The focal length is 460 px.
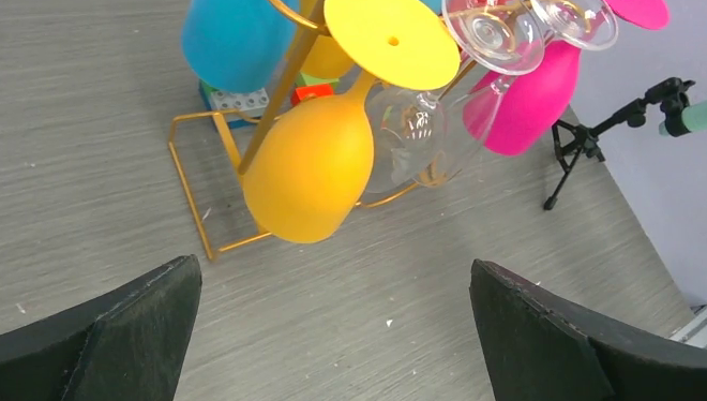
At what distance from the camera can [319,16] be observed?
0.274 metres

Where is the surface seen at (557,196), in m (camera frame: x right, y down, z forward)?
(0.320, -0.006, 0.733)

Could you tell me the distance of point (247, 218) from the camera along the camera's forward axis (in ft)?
1.720

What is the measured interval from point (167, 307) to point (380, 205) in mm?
489

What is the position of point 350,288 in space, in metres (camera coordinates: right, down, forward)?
(-0.004, 0.103, 0.537)

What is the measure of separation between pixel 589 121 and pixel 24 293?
0.893 meters

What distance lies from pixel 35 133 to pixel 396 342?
45.2 cm

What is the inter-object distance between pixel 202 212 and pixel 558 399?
0.467 metres

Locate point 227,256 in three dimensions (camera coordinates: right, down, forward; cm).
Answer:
(-13.7, 6.1, 49.8)

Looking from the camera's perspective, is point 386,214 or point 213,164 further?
point 386,214

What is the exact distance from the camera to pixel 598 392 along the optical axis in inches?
2.95

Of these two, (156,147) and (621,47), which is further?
(621,47)

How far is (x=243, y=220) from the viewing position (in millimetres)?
521

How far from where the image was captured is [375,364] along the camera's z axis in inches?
20.18

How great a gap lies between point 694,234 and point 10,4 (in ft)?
3.345

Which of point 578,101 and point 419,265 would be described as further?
point 578,101

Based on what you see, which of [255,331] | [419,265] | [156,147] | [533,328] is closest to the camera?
[533,328]

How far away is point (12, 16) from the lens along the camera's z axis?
0.513 metres

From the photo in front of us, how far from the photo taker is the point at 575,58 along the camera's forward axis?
0.401 meters

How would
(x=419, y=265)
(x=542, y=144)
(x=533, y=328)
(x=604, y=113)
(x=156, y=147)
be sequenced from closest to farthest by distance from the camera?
(x=533, y=328) < (x=156, y=147) < (x=419, y=265) < (x=542, y=144) < (x=604, y=113)

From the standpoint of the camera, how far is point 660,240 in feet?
2.550

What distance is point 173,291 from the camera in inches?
4.79

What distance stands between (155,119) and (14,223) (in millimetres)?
180
